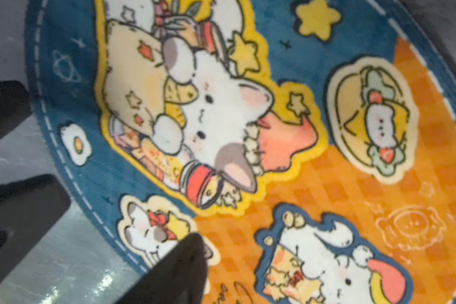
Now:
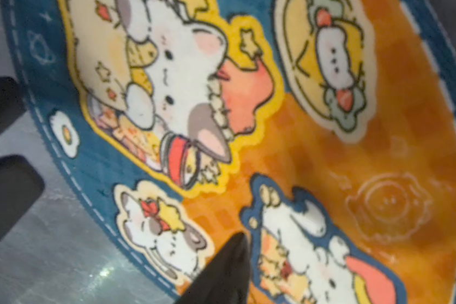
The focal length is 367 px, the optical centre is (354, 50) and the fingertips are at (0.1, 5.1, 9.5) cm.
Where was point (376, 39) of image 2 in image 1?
[419, 118]
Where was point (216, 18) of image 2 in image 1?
[267, 79]
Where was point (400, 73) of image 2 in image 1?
[436, 143]
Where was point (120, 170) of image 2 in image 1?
[132, 183]
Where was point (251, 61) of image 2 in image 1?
[297, 117]
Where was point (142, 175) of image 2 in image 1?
[156, 191]
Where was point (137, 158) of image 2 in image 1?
[154, 176]
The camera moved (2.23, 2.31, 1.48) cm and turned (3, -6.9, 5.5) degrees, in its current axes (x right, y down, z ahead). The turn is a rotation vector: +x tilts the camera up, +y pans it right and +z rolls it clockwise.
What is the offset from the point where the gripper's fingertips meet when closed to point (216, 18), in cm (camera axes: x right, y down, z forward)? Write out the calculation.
Same point in image 1: (267, 79)
Lens distortion: small
Corrected for the turn = (267, 79) rotated by (-3, 6.9, -5.5) degrees = (316, 104)
Shift in x = 316 - 216 = 100 px
Pixels from centre = 316 - 354 = -38 px
Depth = (focal length * move right - pixels from centre * move ahead) / shift = (367 * 2.23 - (-38) * 1.48) / 100 = (818.41 - (-56.24)) / 100 = 874.65 / 100 = 8.7 cm
Right of the camera = (x - centre x) * depth / focal length = (216 - 354) * 8.7 / 367 = -3.3 cm
Down from the camera = (y - centre y) * depth / focal length = (18 - 50) * 8.7 / 367 = -0.8 cm
Offset = (right, down, depth) - fingertips = (-3.3, -0.8, 8.7) - (0.1, 5.1, 9.5) = (-3.4, -5.9, -0.8) cm
Between the fingers? no
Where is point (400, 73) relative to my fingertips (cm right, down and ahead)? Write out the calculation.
Same point in image 1: (436, 143)
Lens distortion: small, but non-square pixels can throw off triangulation
Depth ~ 8.0 cm
Right of the camera = (x - centre x) * depth / focal length = (400 - 354) * 8.0 / 367 = 1.0 cm
Down from the camera = (y - centre y) * depth / focal length = (73 - 50) * 8.0 / 367 = 0.5 cm
Offset = (right, down, depth) - fingertips = (1.0, 0.5, 8.0) - (0.1, 5.1, 9.5) = (0.9, -4.6, -1.5) cm
Between the fingers? no
